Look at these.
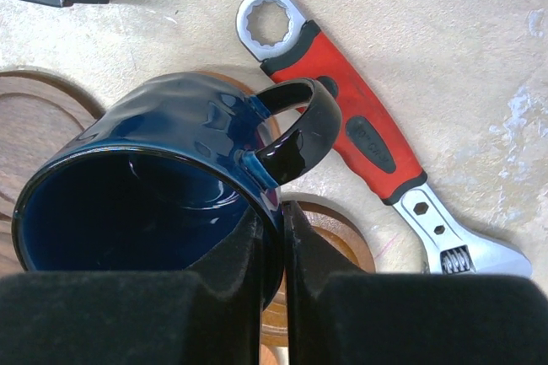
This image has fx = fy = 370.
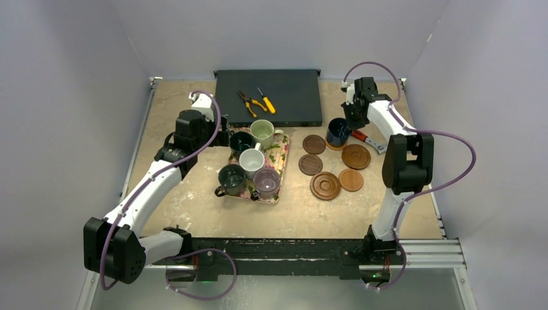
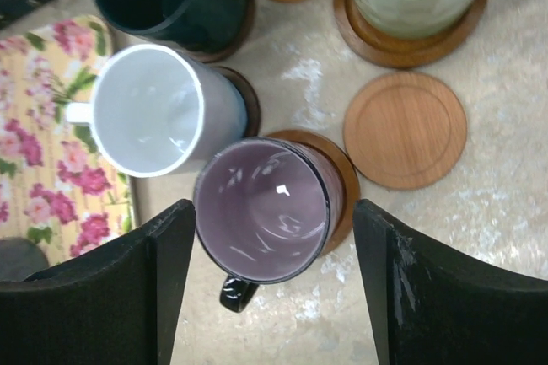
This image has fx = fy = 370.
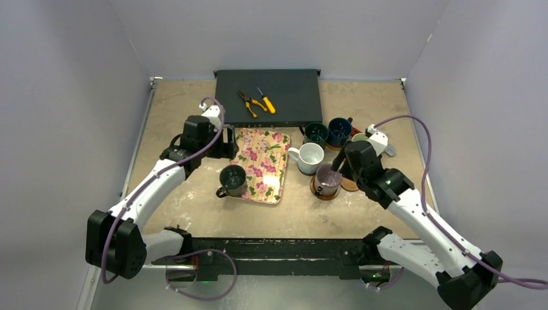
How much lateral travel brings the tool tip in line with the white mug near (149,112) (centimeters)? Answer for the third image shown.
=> 10.3 centimeters to the left
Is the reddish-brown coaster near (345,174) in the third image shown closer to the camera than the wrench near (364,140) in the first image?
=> no
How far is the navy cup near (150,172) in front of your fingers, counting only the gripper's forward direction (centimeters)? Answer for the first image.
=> about 2.5 centimeters
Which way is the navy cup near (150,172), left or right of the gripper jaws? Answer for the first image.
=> left
